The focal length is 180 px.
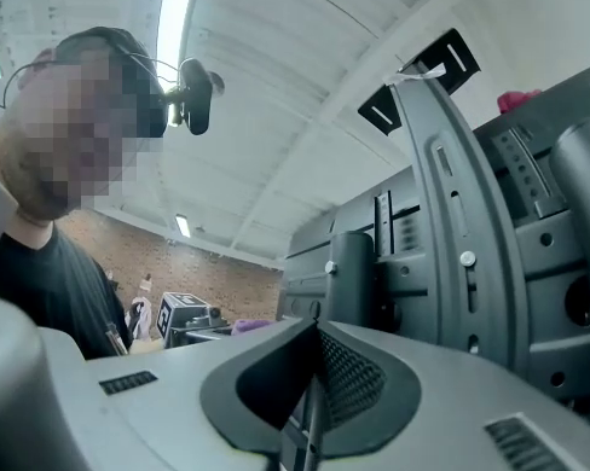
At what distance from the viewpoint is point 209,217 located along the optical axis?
3328 millimetres

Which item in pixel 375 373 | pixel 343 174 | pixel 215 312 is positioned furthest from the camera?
pixel 343 174

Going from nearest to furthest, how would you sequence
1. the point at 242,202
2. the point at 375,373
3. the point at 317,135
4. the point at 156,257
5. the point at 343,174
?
the point at 375,373
the point at 317,135
the point at 343,174
the point at 242,202
the point at 156,257

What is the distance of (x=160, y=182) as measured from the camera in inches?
99.85

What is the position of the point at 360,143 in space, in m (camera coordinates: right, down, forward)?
(0.569, -0.828, 1.442)

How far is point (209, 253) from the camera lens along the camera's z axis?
414.8cm

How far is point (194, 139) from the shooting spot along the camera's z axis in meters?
1.721

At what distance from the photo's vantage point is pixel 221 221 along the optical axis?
3369 millimetres

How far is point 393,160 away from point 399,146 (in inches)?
6.52

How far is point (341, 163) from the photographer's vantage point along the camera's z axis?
5.634 ft

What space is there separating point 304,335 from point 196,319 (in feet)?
0.771

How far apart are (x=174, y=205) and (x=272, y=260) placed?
2.444 meters

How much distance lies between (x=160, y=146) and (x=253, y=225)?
74.66 inches

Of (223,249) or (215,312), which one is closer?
(215,312)

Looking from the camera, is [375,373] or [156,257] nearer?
[375,373]

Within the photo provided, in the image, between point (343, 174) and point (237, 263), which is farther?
point (237, 263)

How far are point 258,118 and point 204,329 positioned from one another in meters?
1.647

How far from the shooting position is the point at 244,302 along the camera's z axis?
399.3 centimetres

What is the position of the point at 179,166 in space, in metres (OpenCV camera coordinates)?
(-1.523, -0.885, 2.141)

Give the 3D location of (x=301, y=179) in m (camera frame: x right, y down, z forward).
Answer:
(0.069, -0.651, 2.058)

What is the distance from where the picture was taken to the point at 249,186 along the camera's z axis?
2.335m

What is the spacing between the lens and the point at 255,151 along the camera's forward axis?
5.825 feet

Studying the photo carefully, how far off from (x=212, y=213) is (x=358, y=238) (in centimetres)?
333.5
